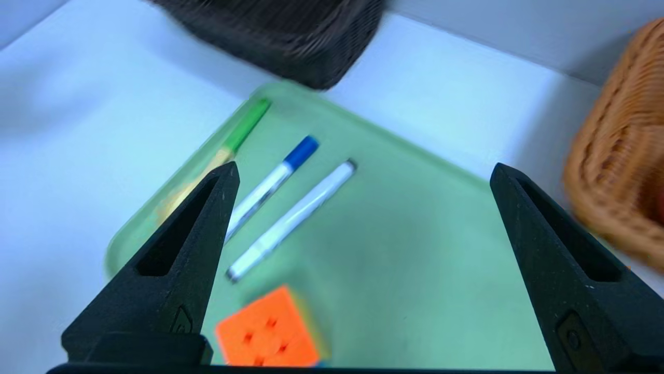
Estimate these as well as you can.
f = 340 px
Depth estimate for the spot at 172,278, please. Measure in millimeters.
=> 77mm.
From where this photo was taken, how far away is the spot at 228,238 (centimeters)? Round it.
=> 31cm.
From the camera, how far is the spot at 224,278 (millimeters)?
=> 299mm.
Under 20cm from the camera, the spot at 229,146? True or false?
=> False.
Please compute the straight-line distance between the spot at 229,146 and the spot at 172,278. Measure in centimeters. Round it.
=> 29cm.
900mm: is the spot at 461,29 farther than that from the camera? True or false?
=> False.
